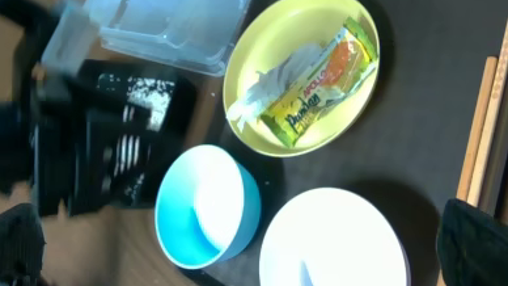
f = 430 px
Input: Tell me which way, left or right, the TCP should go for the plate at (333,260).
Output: right
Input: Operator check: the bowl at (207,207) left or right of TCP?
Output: left
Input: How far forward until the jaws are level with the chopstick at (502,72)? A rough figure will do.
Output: 227 mm
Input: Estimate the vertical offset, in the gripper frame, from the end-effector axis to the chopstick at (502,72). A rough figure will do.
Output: down: 56 mm
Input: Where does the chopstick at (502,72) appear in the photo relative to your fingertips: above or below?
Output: above
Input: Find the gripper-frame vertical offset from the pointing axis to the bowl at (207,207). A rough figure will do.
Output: down: 244 mm
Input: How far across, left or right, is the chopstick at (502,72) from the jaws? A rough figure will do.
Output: right: 205 mm
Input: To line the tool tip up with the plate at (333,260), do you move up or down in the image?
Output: down
